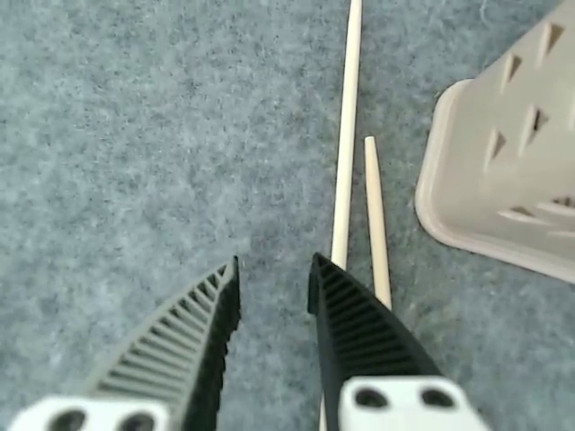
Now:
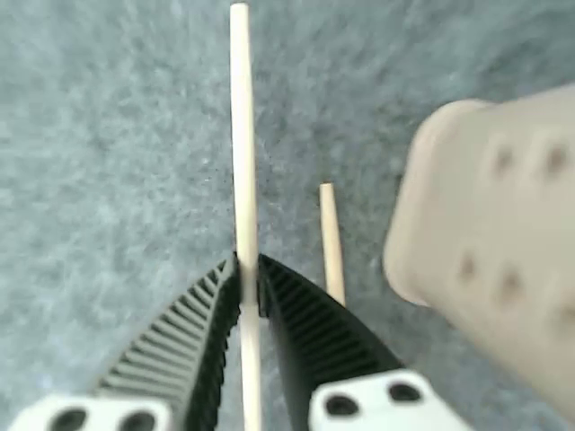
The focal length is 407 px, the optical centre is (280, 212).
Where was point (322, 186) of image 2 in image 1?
[366, 138]
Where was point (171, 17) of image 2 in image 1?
out of view
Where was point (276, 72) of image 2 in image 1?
[332, 46]
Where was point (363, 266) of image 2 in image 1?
[401, 208]
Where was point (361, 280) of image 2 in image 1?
[400, 220]
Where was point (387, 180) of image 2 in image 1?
[419, 136]
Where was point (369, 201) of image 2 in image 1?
[406, 153]
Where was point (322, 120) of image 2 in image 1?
[368, 85]
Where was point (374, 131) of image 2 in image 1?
[408, 97]
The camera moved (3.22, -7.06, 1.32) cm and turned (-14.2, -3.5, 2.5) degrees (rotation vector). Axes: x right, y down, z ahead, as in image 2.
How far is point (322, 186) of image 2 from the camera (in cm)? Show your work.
Same point in image 1: (366, 138)
Lens distortion: small
With the camera's turn undone = (366, 138) rotated by (14.2, 3.5, -2.5) degrees = (395, 20)
Shift in y = 20 - 186 = -166 px
Pixels from centre = 20 - 212 = -192 px
Depth = (focal length × move down - pixels from centre × move ahead) / shift = (407 × (-7.06) - (-192) × 1.32) / (-166) = (-2873.42 - (-253.44)) / (-166) = -2619.98 / (-166) = 15.8 cm
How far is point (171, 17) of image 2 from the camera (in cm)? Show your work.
Same point in image 1: out of view, so can't triangulate
Estimated depth ≈ 14.5 cm
